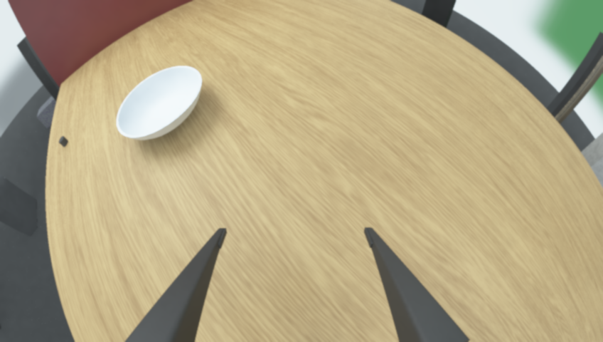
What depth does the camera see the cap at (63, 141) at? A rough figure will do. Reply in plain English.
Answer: Estimated at 26 centimeters.
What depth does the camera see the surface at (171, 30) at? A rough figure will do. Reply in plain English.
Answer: Estimated at 44 centimeters.
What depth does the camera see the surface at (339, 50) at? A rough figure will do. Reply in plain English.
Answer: Estimated at 36 centimeters.
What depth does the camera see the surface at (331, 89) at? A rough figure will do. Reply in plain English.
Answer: Estimated at 30 centimeters.
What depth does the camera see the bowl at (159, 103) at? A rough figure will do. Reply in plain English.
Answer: Estimated at 29 centimeters.
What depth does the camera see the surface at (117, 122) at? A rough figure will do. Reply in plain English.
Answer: Estimated at 23 centimeters.
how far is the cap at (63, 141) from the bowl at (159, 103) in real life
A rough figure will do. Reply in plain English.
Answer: The distance is about 24 centimeters.
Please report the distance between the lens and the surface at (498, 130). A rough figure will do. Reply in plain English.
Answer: 28 centimeters, roughly.
